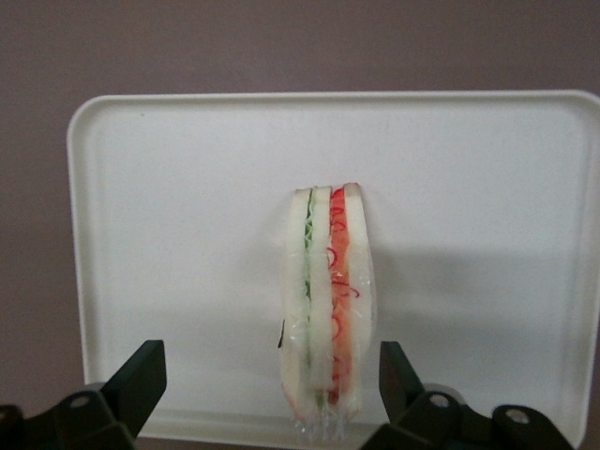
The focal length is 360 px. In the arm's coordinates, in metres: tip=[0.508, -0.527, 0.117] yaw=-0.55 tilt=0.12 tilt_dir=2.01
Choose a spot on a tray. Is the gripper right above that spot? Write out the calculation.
Tray: pixel (480, 182)
Spot straight below the gripper: (285, 322)
Offset right in the picture ≈ 0.128 m
Offset up in the picture ≈ 0.075 m
Picture right, in the arm's axes = (cos(yaw), sin(yaw)) = (cos(-0.55), sin(-0.55)) = (0.853, -0.523)
Picture up, in the arm's axes = (-sin(yaw), cos(yaw)) = (0.523, 0.853)
Move = offset right · picture right + offset up · picture up = 0.128 · (0.853, -0.523) + 0.075 · (0.523, 0.853) = (0.148, -0.003) m
New position = tip + move = (0.508, -0.527) + (0.148, -0.003) = (0.656, -0.530) m
Length of the move = √(0.148² + (-0.003)²) = 0.148 m
Lined up (within 0.02 m)? 0.148 ≥ 0.02, so no
